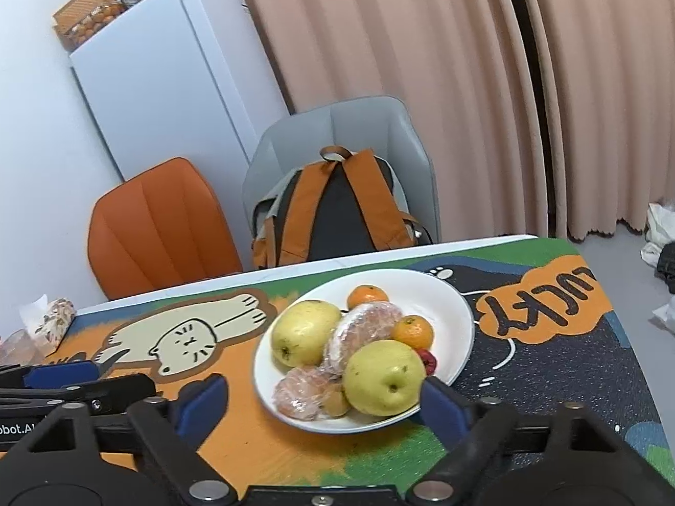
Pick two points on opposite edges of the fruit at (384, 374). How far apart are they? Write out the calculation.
True size ≈ 5.8 cm
Edge pixels: (373, 415), (394, 341)
Apparent size = √((394 − 373)² + (415 − 341)²) = 77 px
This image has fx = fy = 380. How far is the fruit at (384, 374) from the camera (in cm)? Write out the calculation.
Depth = focal length × true size ÷ apparent size = 380 × 5.8 ÷ 77 = 28.6 cm
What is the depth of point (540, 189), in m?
1.378
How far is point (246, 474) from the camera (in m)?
0.302
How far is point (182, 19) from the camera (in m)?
0.857
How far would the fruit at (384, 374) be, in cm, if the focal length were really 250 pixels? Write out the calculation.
Depth = focal length × true size ÷ apparent size = 250 × 5.8 ÷ 77 = 18.8 cm
